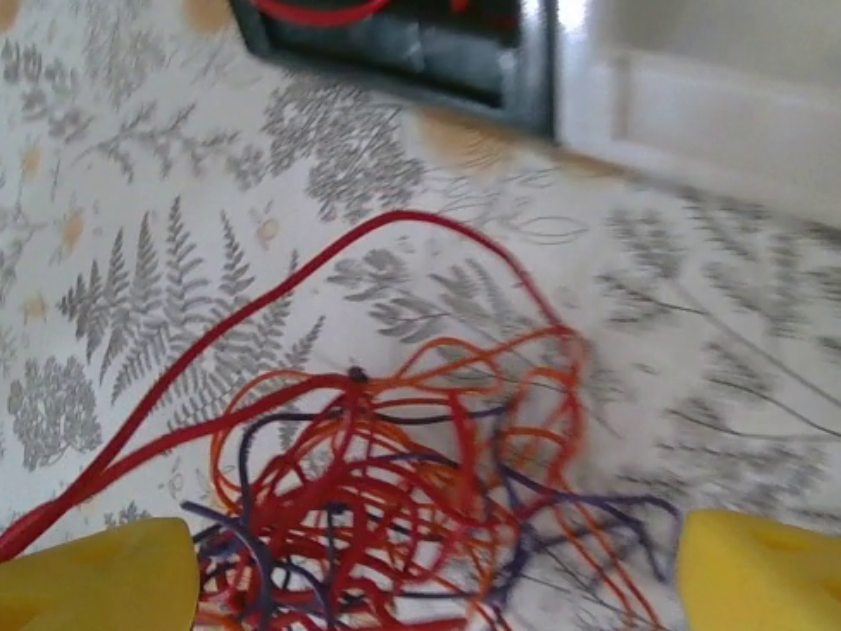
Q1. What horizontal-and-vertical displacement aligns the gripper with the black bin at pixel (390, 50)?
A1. 0.011 metres to the left; 0.053 metres up

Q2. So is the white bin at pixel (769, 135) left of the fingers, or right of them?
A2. right

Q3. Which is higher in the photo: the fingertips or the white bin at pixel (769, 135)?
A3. the white bin at pixel (769, 135)

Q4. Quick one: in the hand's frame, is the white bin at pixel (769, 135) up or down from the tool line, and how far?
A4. 0.043 metres up

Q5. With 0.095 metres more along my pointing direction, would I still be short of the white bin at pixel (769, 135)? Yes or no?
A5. no

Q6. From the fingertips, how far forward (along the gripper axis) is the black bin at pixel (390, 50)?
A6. 0.130 metres

